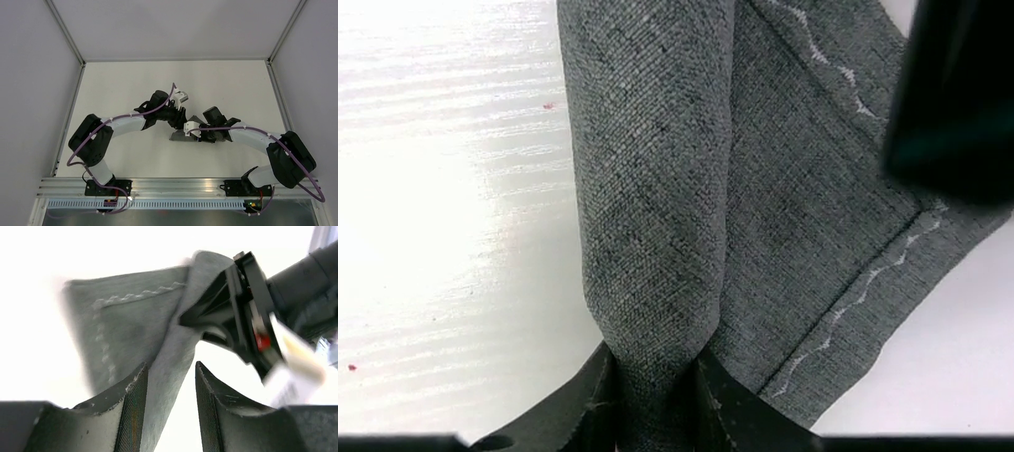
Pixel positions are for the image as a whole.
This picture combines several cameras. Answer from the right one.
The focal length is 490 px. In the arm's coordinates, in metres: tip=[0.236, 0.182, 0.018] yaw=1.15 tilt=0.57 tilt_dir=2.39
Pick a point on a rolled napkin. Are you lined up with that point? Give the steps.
Rolled napkin: at (650, 167)
Spot straight below the gripper: (649, 341)
Error right in the picture ≈ -0.003 m
Error up in the picture ≈ 0.056 m
Picture right, in the arm's axes = (cos(yaw), sin(yaw)) = (cos(1.15), sin(1.15)) = (0.408, 0.913)
Picture up, in the arm's axes = (-sin(yaw), cos(yaw)) = (-0.913, 0.408)
Move = error right · picture right + error up · picture up = -0.003 · (0.408, 0.913) + 0.056 · (-0.913, 0.408) = (-0.052, 0.020) m
Target = tip + move = (0.236, 0.182) + (-0.052, 0.020) = (0.184, 0.202) m
Length of the move = √((-0.052)² + 0.020²) = 0.056 m
Lined up (within 0.02 m)? 0.056 ≥ 0.02, so no
